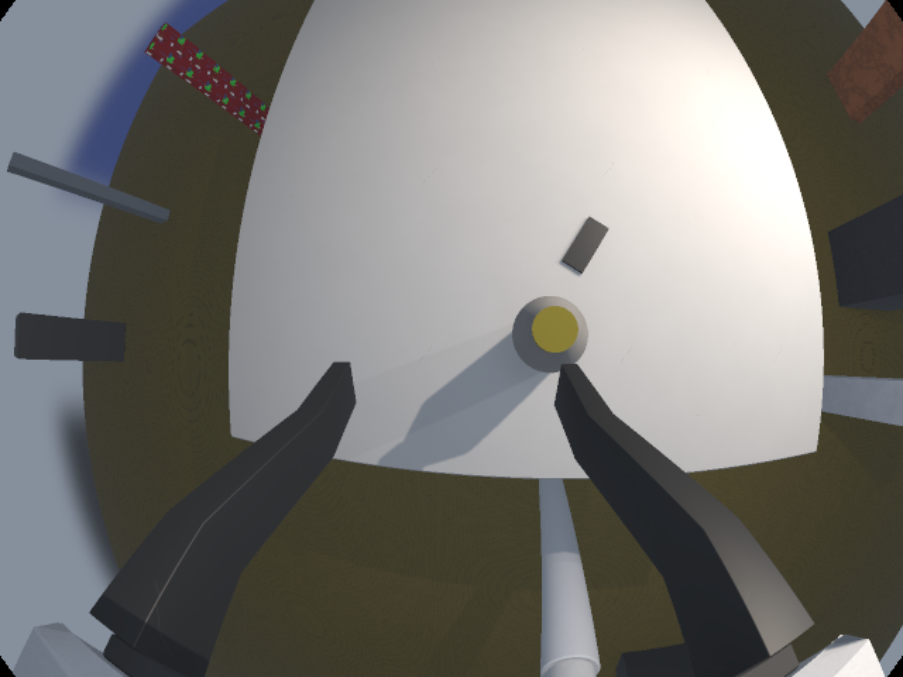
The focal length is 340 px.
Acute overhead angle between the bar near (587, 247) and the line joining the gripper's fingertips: 56 degrees
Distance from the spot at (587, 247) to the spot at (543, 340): 202 millimetres
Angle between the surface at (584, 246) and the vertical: 90 degrees
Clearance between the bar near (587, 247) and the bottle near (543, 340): 57 millimetres
